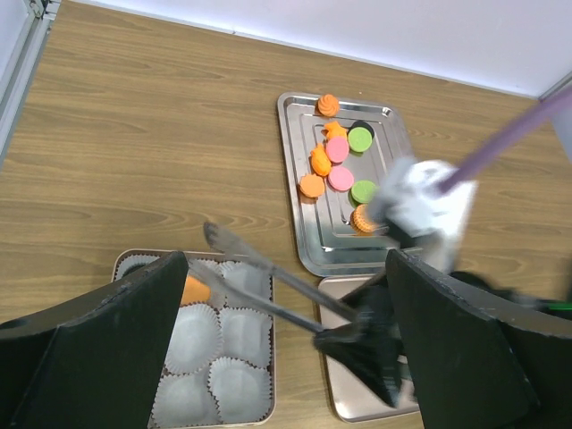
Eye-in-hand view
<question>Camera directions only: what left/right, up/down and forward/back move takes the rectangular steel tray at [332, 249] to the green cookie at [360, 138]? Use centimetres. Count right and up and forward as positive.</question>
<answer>(6.0, 18.6, 8.9)</answer>
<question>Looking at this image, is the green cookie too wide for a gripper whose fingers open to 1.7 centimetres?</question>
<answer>Yep.</answer>
